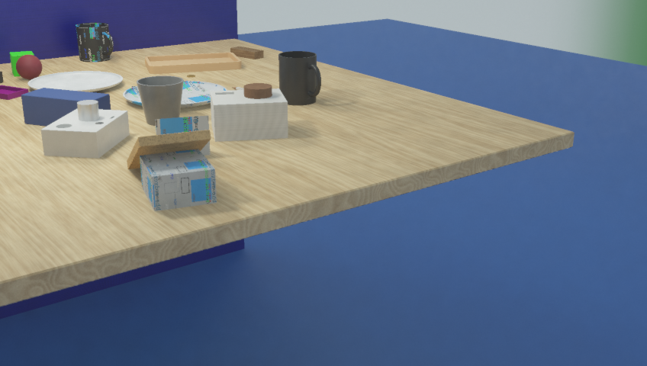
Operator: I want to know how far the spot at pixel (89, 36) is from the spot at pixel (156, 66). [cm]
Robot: 23.9
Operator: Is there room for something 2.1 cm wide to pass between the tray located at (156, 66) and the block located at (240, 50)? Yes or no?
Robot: Yes.
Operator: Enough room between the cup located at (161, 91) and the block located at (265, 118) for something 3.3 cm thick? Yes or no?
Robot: Yes.
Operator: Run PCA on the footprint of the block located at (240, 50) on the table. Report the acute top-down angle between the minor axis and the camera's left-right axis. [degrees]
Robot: 50
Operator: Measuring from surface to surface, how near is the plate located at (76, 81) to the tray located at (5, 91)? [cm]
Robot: 0.8
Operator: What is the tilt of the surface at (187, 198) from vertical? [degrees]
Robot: 0
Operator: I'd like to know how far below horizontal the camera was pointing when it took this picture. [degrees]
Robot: 20
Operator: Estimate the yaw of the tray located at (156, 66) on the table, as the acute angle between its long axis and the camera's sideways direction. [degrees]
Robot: 18
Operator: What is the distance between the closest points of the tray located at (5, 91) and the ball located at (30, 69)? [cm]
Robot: 8.7
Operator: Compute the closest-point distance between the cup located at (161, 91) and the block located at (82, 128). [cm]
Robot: 5.8
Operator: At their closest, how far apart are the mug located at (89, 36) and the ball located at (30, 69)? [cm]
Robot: 18.6
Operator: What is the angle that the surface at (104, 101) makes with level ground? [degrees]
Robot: 90
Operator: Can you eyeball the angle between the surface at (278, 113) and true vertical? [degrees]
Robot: 0
